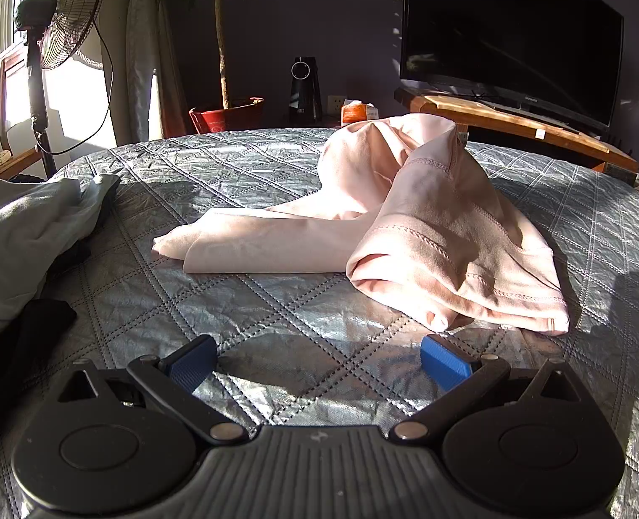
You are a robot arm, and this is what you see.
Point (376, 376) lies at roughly 14.2 cm from the camera.
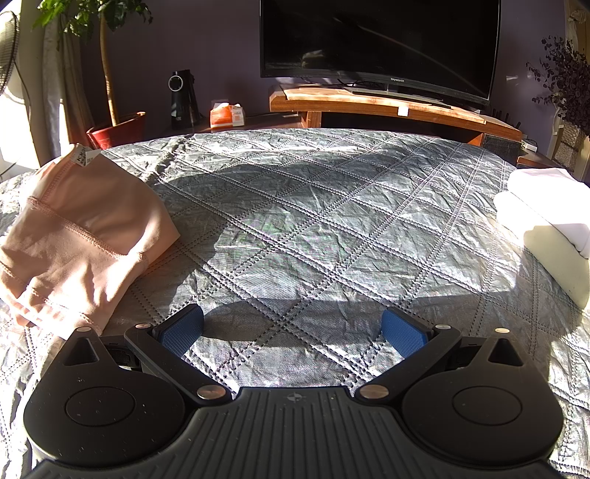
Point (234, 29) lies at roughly 91.6 cm from the camera.
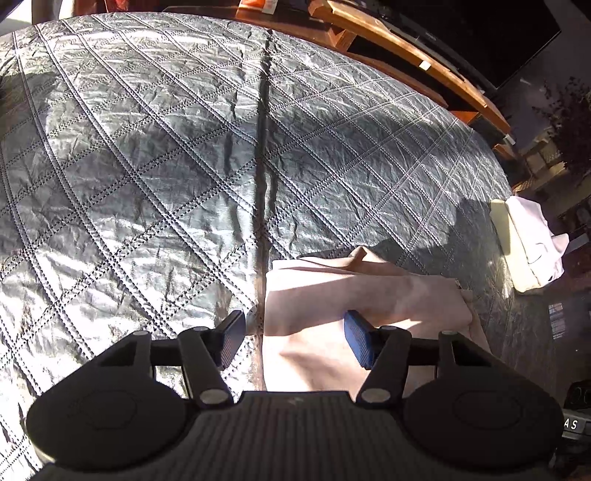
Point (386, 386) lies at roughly 6.3 cm from the camera.
